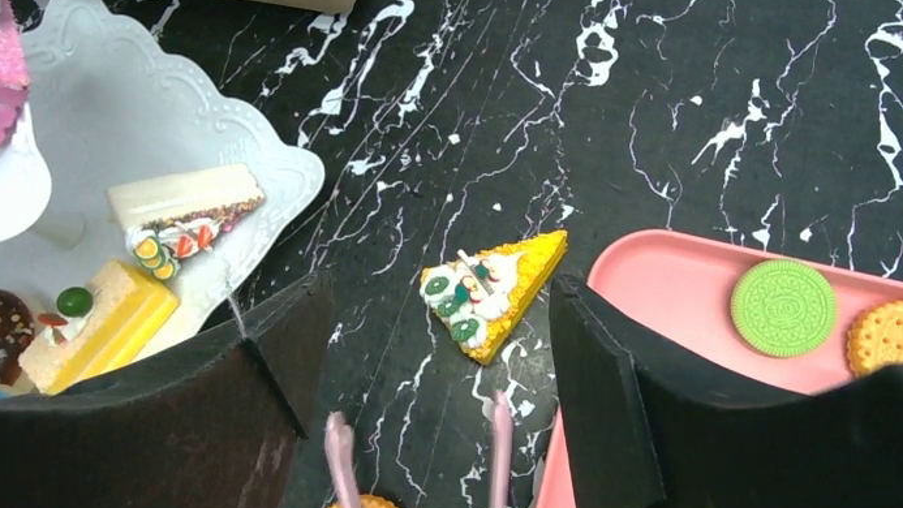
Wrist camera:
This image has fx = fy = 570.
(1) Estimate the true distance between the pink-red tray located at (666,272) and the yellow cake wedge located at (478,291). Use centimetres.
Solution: 9.6 centimetres
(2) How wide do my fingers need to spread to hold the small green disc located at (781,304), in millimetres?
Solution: 44 millimetres
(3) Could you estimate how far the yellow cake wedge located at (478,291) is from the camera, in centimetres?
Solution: 25.2 centimetres
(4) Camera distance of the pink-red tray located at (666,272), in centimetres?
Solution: 27.8 centimetres
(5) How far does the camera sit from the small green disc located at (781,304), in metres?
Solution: 0.255 metres
